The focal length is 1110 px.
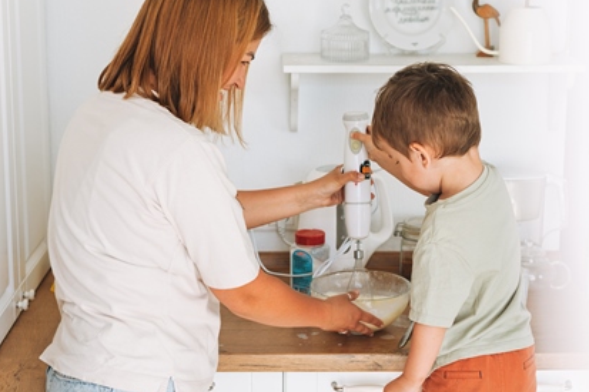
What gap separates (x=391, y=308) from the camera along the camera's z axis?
6.98 ft

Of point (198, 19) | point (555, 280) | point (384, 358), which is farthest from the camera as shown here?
point (555, 280)

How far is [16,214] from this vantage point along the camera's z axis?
217cm

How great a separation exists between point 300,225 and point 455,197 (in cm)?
65

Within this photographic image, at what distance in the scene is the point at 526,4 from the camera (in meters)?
2.39

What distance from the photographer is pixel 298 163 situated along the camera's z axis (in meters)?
2.58

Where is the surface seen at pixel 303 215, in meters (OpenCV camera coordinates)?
(0.02, 0.04, 2.47)

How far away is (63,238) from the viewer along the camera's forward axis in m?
1.73

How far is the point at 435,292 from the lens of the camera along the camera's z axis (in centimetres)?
188

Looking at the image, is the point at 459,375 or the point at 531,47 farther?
the point at 531,47

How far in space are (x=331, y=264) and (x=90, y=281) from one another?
0.81 metres

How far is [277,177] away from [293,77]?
0.27 m

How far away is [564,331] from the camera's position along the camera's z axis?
2.18 metres

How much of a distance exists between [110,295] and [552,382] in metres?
0.91

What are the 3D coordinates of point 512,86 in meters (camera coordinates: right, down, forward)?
(0.50, -0.25, 2.55)

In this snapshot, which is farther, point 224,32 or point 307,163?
point 307,163

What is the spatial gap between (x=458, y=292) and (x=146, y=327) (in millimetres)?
540

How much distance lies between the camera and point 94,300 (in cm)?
171

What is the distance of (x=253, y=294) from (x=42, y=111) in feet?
3.04

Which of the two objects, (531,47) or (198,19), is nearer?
(198,19)

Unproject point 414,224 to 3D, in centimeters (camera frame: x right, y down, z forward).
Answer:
(27, 6, 249)

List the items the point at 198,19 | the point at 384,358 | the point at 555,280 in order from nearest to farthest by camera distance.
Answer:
1. the point at 198,19
2. the point at 384,358
3. the point at 555,280

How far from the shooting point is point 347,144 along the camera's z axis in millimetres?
2113
